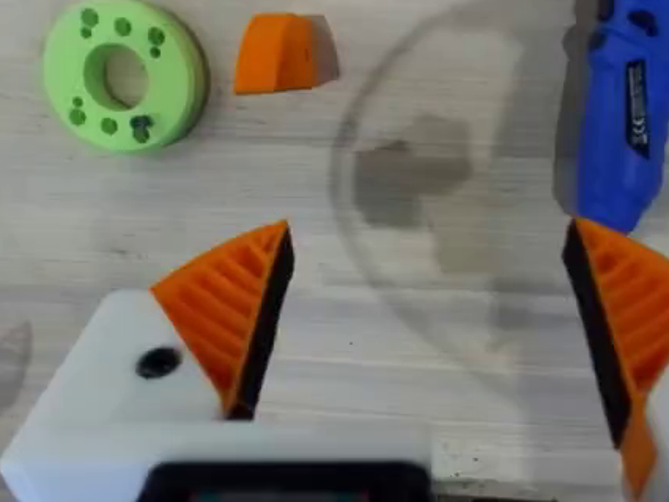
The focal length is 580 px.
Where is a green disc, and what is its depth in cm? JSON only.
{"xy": [106, 24], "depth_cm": 32.2}
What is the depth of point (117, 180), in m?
0.36
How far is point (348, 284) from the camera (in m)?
0.37
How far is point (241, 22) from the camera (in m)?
0.34
